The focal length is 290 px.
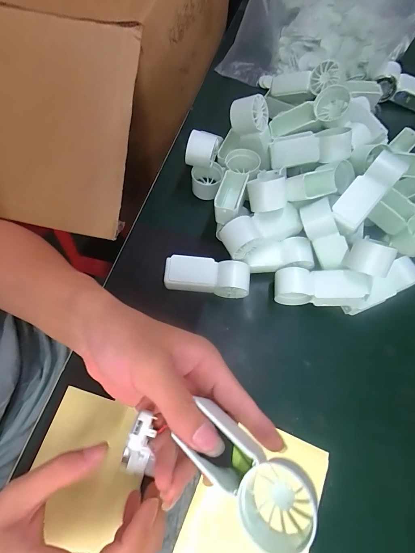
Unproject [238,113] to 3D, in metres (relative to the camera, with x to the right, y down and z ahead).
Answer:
(0.039, -0.203, 0.363)

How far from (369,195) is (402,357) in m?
0.182

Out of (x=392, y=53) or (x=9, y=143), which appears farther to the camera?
(x=392, y=53)

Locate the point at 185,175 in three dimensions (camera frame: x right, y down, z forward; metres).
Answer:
(-0.029, -0.131, 0.379)

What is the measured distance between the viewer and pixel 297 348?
0.326m

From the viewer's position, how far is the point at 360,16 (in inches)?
18.64

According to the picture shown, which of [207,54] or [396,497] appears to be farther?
[207,54]

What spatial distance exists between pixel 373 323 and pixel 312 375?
0.310ft

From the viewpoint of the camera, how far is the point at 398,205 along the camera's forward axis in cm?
33.0

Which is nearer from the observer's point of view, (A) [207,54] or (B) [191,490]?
(B) [191,490]

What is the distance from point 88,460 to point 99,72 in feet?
1.156

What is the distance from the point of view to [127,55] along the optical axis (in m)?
0.287

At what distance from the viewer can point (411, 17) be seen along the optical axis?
475mm

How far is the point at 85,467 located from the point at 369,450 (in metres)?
0.265

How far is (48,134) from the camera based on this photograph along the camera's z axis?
32.2 centimetres

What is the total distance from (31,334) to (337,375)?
15.23 inches

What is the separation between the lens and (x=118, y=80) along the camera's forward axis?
0.297 meters

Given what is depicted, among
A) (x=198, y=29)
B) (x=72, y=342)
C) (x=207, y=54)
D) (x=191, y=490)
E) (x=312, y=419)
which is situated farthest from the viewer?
(x=207, y=54)

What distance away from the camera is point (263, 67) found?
47.7 cm

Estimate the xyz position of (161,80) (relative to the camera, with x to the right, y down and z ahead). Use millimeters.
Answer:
(-66, -283, 420)

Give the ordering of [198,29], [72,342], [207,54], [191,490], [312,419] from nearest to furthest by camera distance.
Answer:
[72,342], [191,490], [312,419], [198,29], [207,54]

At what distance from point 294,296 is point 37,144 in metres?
0.337

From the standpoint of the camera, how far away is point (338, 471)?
0.932 feet
